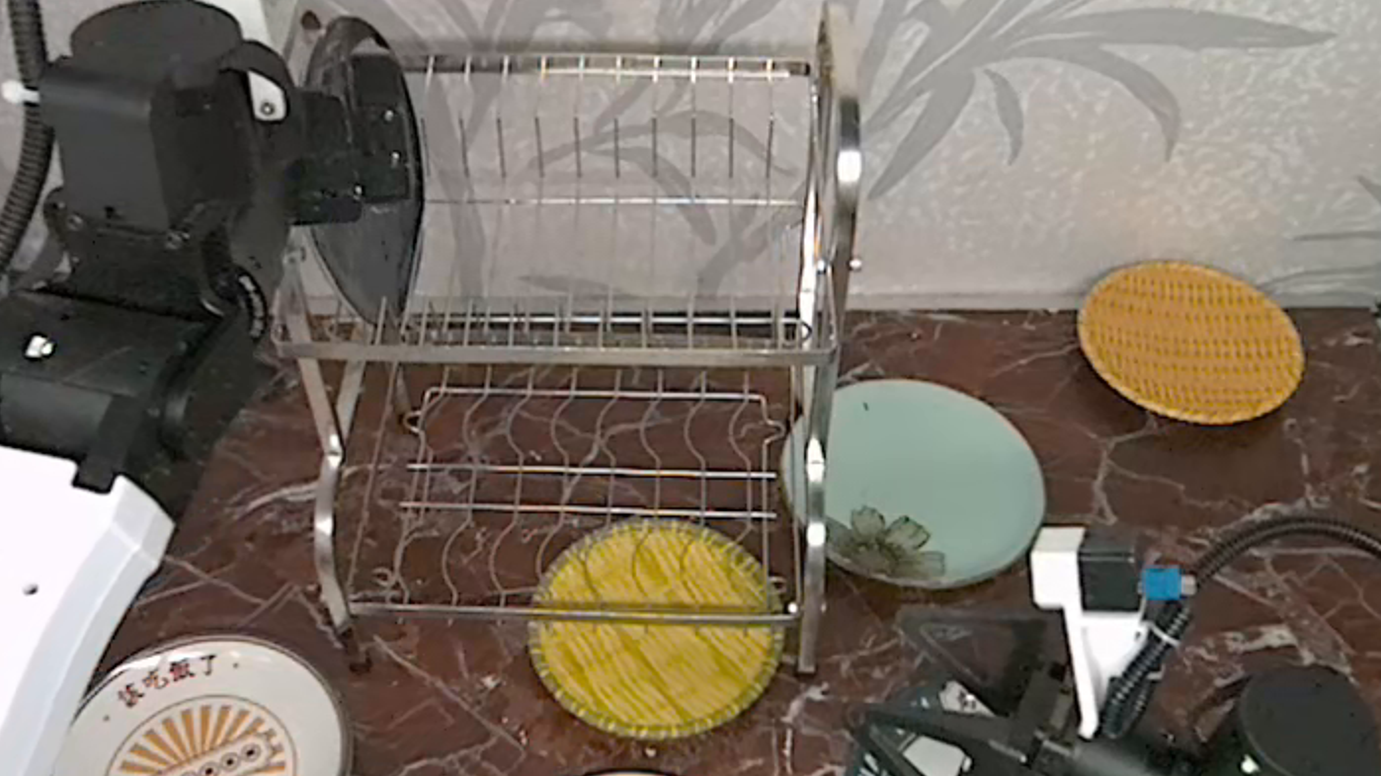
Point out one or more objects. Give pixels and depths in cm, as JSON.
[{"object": "orange woven plate", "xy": [1170, 336], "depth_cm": 123.1}]
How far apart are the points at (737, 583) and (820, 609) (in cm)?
10.7
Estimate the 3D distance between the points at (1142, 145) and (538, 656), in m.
0.637
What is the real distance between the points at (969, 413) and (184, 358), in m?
0.781
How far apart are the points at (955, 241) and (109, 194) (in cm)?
88.4
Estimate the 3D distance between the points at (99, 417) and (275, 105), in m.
0.192
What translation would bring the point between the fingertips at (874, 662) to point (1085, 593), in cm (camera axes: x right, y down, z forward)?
8.5, -4.3, -7.4
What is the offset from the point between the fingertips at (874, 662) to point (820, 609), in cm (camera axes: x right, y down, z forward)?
-0.1, -0.1, 22.4
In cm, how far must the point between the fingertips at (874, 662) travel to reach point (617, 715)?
28.9
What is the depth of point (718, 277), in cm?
128.1
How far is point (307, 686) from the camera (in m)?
0.998
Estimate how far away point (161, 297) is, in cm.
51.7
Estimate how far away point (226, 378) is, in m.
0.512
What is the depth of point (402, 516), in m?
1.102
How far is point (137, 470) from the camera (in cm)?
47.5
